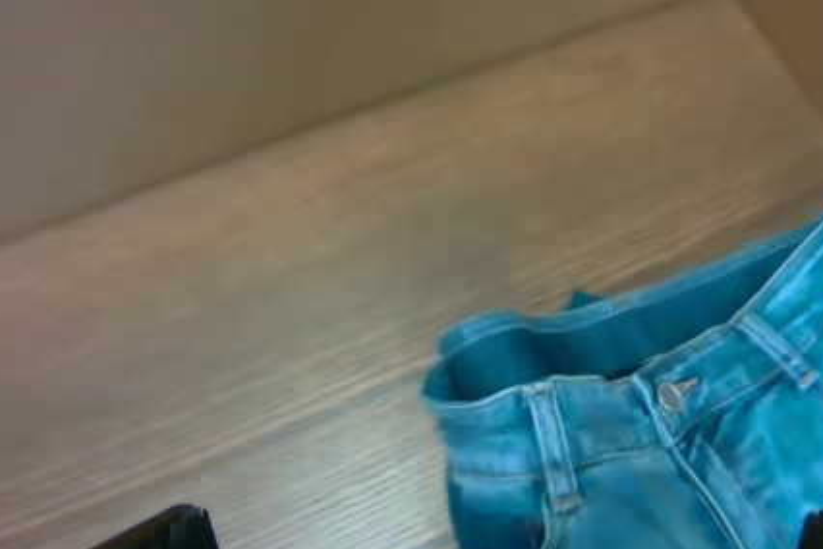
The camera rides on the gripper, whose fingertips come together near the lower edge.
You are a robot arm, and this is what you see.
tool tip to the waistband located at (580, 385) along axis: 15 cm
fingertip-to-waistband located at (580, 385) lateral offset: 3 cm right
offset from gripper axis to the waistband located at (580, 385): 3 cm right / 6 cm down
